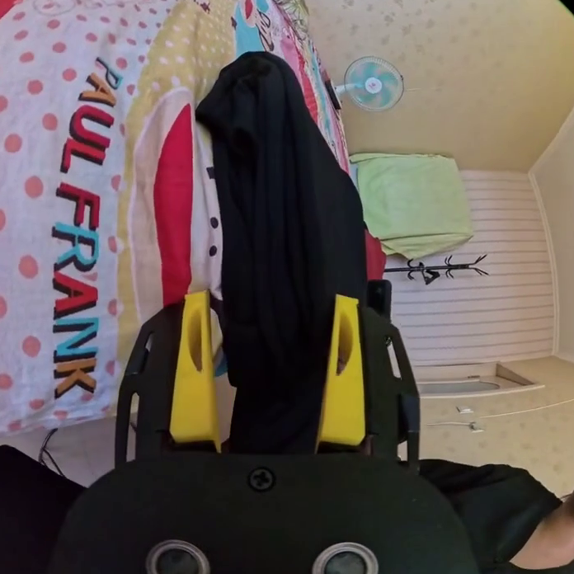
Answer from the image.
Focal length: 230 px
The Euclidean distance from the surface at [82, 232] to the surface at [420, 173] measures 7.5 feet.
A string stretched from the surface at [473, 228] to the surface at [424, 369] would measure 4.7 feet.
From the viewpoint, the surface at [440, 178] is farther than the surface at [137, 184] by approximately 5.1 feet.
The surface at [473, 228] appears at a camera distance of 5.8 feet.
Of the surface at [82, 232] and the surface at [443, 341], the more remote from the camera is the surface at [443, 341].
